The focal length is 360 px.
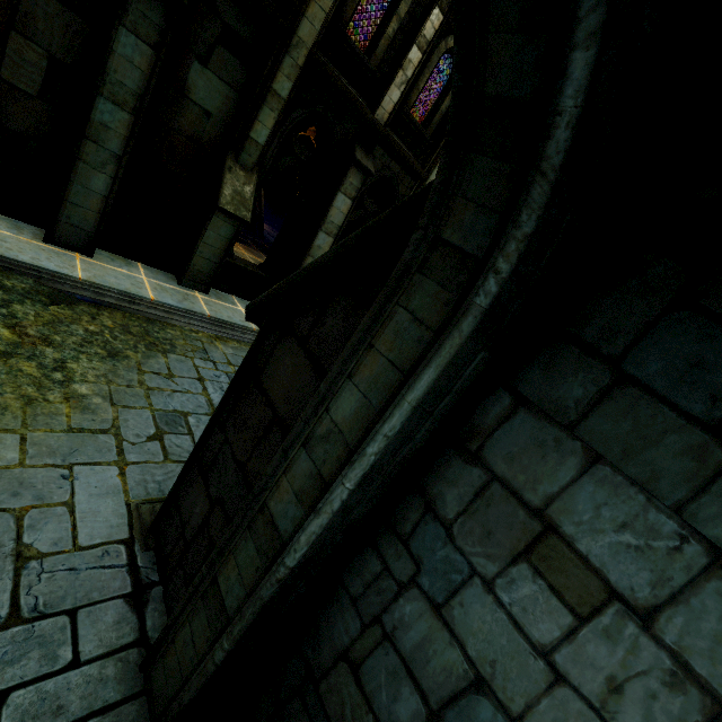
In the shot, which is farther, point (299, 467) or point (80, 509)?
point (80, 509)

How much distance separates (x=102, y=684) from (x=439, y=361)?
3171 millimetres

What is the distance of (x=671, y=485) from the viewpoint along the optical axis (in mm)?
1247

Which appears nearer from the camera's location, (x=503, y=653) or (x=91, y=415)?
(x=503, y=653)

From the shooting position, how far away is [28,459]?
3412 millimetres

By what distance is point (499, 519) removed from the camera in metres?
1.58

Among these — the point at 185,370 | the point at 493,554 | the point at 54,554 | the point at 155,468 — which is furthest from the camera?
the point at 185,370

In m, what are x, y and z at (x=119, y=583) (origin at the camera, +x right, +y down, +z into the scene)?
(-2.00, 1.85, 2.99)

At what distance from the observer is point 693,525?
1202mm

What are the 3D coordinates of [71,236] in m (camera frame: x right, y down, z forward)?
(-5.24, -2.26, 6.53)

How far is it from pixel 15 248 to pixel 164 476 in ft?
15.4

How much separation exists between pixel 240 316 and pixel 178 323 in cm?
164

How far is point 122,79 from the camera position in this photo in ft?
19.5

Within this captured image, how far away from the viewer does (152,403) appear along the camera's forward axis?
195 inches

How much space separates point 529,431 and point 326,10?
9.09 metres

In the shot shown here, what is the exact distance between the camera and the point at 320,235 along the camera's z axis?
9.55 m

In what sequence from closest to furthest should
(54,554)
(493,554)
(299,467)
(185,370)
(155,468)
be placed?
(493,554) → (299,467) → (54,554) → (155,468) → (185,370)

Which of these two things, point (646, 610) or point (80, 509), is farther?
point (80, 509)

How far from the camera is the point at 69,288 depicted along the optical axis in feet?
19.5

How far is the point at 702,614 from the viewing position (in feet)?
3.72

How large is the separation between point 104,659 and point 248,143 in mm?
8419

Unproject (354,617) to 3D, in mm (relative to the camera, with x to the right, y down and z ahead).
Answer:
(-34, 1393, 1960)

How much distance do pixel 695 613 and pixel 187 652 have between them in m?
2.65
